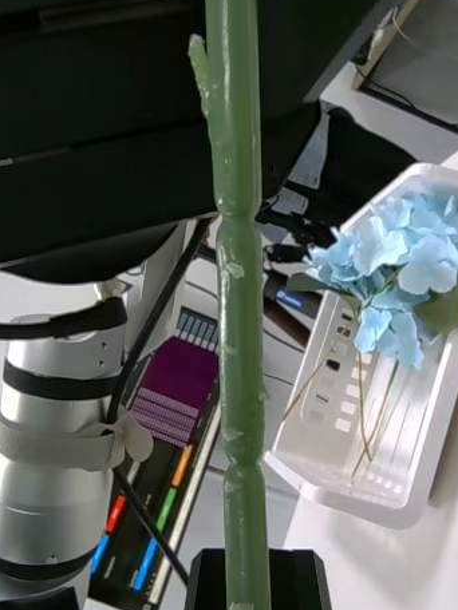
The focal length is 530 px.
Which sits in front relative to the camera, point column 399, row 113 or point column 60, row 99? Point column 60, row 99
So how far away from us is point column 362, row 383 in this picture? 74.1 cm
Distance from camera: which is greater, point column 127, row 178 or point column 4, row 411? Point column 4, row 411
